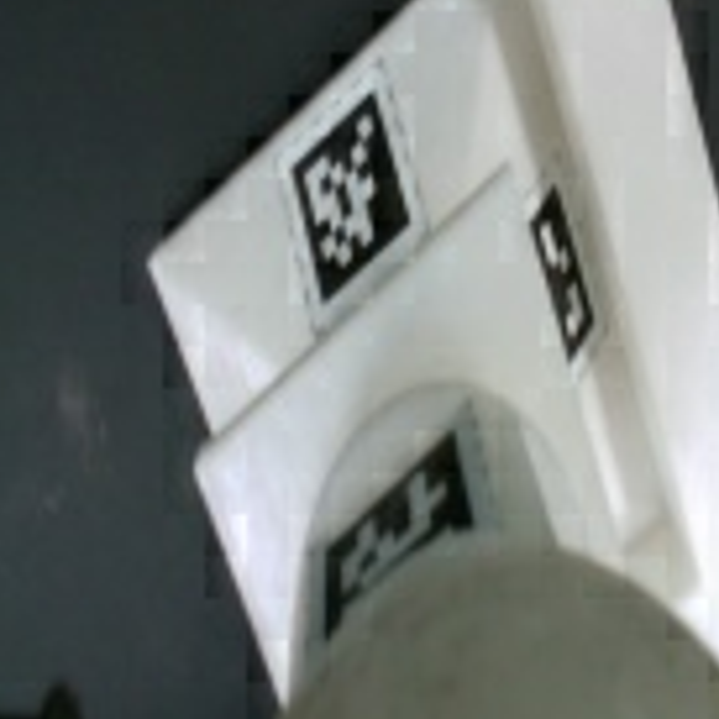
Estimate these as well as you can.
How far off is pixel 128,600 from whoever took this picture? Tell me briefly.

Maybe 20.5 cm.

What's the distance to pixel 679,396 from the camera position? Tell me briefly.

The camera is 16.6 cm from pixel 679,396.

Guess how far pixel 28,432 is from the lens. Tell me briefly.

19.9 cm.

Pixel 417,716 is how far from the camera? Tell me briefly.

Depth: 6.6 cm.

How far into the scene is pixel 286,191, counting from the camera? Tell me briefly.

17.5 cm, roughly.

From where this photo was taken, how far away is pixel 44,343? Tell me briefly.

Estimated at 19.5 cm.

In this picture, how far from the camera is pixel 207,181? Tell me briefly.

The depth is 18.8 cm.

